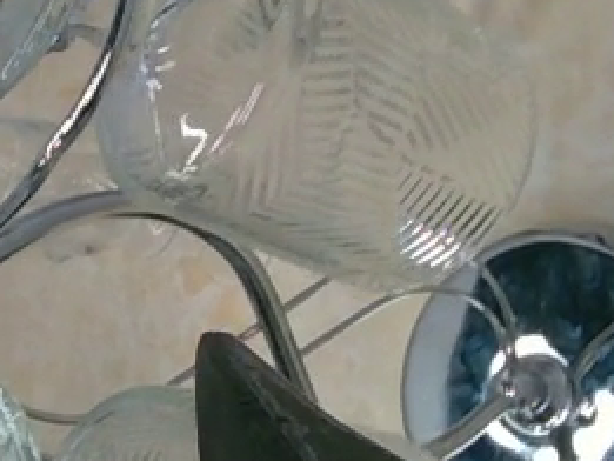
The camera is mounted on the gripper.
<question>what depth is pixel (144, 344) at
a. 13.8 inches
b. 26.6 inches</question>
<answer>b</answer>
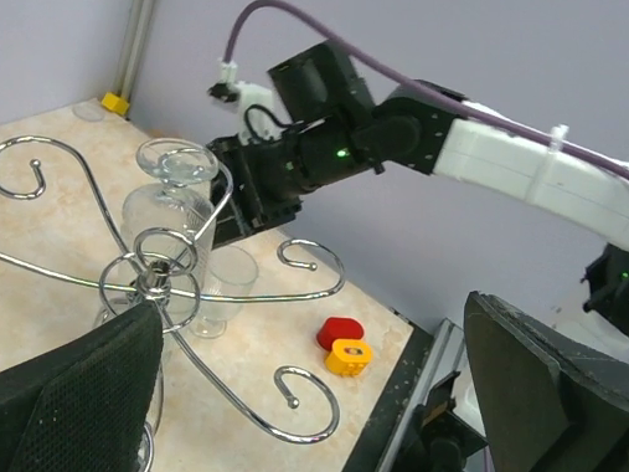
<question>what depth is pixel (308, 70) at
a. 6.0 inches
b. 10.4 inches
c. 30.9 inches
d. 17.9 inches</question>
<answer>d</answer>
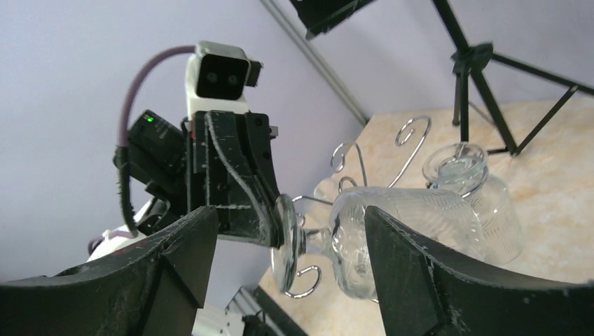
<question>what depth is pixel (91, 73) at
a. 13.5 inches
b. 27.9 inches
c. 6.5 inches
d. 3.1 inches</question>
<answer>b</answer>
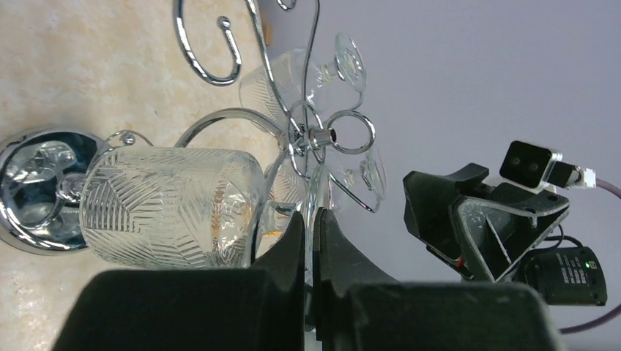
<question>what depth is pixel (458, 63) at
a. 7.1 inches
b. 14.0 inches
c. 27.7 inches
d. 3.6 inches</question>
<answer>c</answer>
